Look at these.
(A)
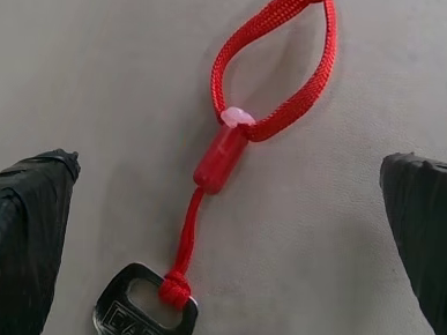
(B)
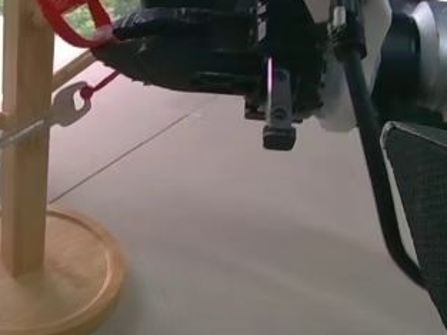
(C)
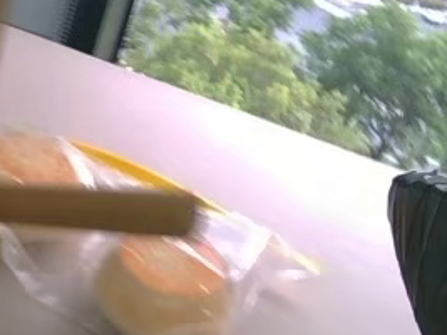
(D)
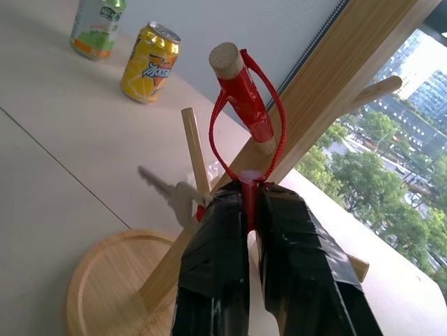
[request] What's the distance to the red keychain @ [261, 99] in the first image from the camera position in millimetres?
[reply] 130
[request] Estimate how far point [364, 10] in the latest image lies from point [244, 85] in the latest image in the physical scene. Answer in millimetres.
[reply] 72
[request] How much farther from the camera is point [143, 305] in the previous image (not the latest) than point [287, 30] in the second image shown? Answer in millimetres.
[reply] 97
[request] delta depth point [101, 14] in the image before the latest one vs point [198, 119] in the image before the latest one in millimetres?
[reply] 212
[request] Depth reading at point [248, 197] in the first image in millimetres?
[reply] 121
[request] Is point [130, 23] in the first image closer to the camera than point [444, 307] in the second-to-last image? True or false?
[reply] False.
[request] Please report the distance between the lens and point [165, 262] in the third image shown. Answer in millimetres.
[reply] 322
